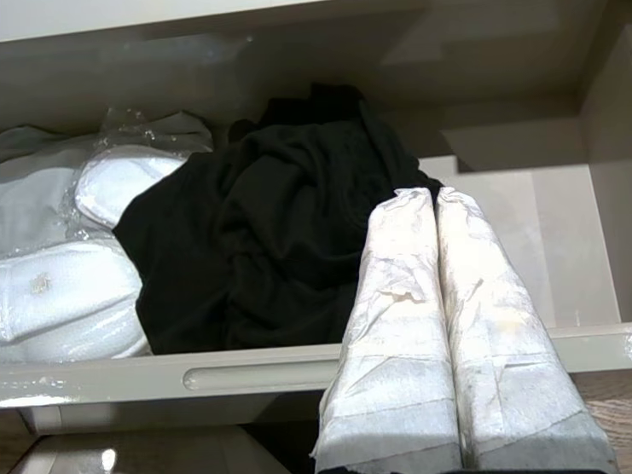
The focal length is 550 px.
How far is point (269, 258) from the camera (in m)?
0.397
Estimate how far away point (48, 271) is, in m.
0.502
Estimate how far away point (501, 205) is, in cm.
53.8
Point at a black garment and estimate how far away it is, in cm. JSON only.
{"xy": [240, 236], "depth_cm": 41.5}
